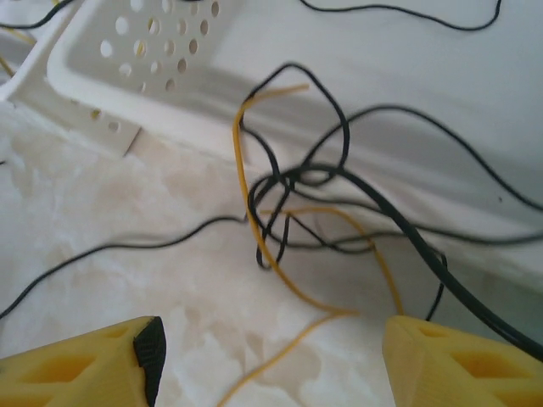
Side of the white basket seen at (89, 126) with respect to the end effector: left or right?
Hmm, left.
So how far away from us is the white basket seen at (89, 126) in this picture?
Its depth is about 177 mm.
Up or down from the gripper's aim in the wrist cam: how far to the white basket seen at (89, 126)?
34 mm up in the tool frame.
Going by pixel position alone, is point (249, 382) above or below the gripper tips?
Point (249, 382) appears below the gripper tips in the photo.
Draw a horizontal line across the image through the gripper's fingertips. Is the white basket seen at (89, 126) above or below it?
In the image, the white basket seen at (89, 126) is above the gripper's fingertips.
